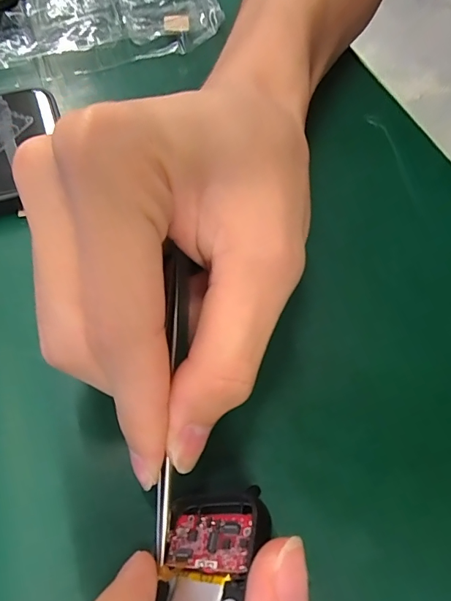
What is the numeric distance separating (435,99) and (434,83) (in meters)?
0.15

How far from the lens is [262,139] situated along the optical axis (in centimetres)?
13.2

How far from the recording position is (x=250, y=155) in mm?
129

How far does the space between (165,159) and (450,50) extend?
1.88 metres

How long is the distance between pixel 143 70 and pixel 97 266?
210 mm

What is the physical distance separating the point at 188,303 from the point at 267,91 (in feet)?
0.27

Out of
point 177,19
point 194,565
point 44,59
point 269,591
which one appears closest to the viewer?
point 269,591

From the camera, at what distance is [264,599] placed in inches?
3.50

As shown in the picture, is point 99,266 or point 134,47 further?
point 134,47

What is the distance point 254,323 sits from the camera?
0.396 feet

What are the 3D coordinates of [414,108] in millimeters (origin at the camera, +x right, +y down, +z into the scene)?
(599, -613, 1507)

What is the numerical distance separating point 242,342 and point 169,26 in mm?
237

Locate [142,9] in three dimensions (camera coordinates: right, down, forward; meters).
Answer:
(-0.057, -0.190, 0.290)

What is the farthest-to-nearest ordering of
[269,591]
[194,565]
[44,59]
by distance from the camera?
[44,59]
[194,565]
[269,591]

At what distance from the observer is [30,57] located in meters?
0.25

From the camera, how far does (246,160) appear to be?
0.420 feet

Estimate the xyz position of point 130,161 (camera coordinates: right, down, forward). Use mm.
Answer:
(-23, -33, 102)

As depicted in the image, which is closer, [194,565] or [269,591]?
[269,591]

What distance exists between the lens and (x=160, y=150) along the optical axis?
10.6cm

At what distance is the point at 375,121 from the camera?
0.793 ft

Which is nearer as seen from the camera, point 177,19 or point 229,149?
point 229,149

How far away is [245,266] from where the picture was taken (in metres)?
0.12

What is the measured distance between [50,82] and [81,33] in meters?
0.04
